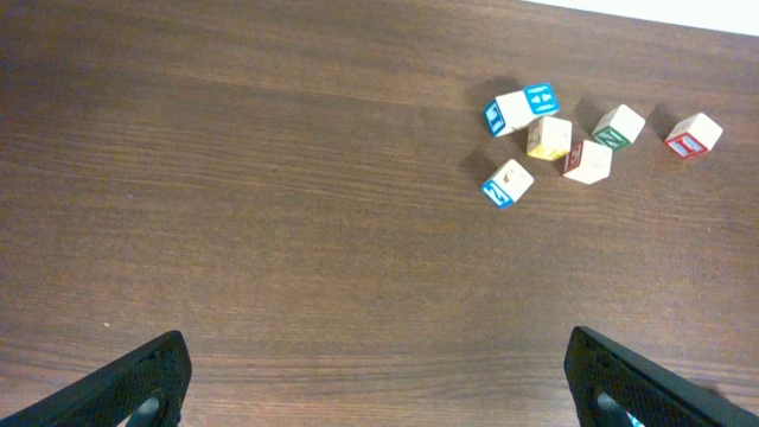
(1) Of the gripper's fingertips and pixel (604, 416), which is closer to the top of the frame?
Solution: The gripper's fingertips are nearer the top of the frame than pixel (604, 416).
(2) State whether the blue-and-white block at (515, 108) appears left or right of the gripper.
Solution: Pretty sure it's right.
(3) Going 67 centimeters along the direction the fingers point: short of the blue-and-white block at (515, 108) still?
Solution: no
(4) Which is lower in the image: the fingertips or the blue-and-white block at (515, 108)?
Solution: In the image, the fingertips appear lower than the blue-and-white block at (515, 108).
